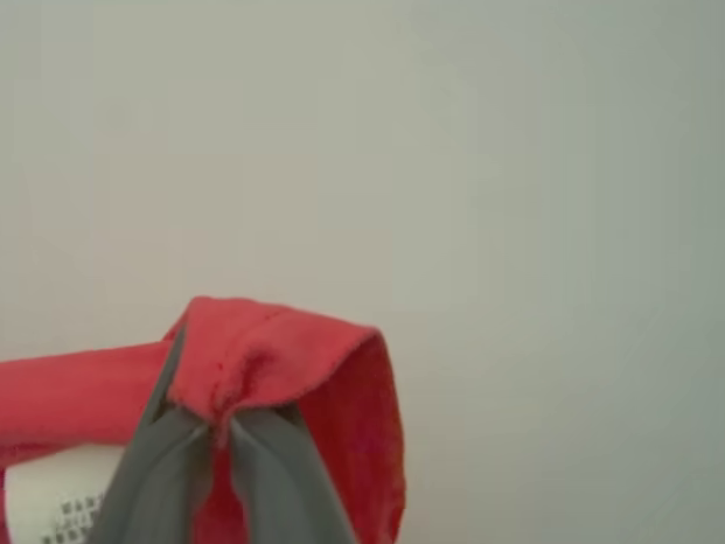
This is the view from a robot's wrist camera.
camera depth of pixel <501, 139> (centimetres): 27.2
measured depth of pixel <656, 479> (centimetres): 28.5
pixel <467, 224> depth estimate (centimetres): 27.6
distance camera to pixel <439, 346> (centimetres): 28.5
